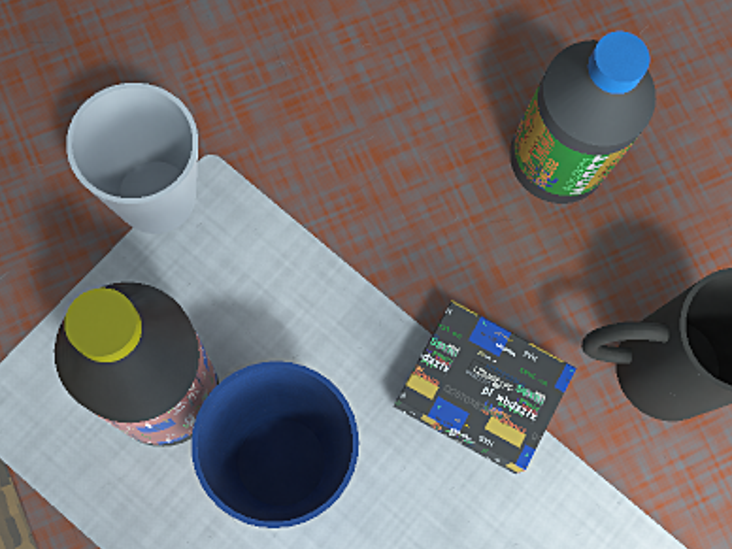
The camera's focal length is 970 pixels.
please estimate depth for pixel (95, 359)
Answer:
It's roughly 41.6 centimeters from the lens.
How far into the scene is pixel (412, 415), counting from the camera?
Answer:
Roughly 59.1 centimeters.
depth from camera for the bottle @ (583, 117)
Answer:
Somewhere near 54.5 centimeters.
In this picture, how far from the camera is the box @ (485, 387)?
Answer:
Estimated at 57.3 centimeters.
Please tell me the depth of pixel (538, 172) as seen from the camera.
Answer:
Estimated at 61.3 centimeters.
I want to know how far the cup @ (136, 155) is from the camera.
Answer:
61.7 centimeters or so.
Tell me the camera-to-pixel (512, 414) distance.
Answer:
Maybe 56.9 centimeters.
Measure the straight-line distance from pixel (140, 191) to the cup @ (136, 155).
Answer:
roughly 2.3 centimeters
